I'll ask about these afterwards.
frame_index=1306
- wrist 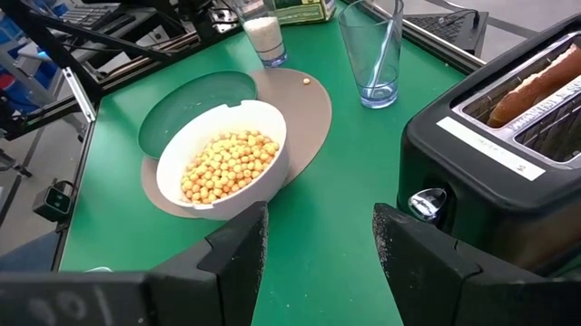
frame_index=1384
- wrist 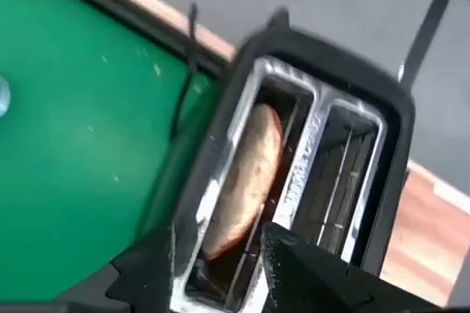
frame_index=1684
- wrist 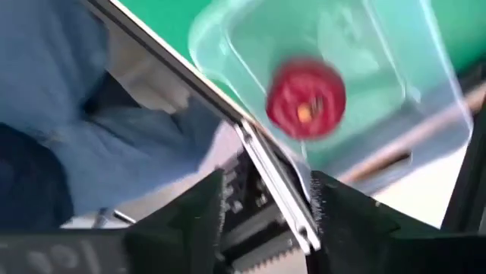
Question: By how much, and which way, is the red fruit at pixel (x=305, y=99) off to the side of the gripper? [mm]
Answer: right 31

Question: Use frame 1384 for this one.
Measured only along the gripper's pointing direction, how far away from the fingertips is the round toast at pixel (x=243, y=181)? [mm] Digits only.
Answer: 68

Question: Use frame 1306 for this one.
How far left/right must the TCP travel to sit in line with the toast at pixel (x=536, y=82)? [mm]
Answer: right 177

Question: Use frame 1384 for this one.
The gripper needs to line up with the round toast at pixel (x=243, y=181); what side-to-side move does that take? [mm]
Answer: right 18

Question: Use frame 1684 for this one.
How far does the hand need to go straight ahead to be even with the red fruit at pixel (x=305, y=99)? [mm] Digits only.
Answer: 78

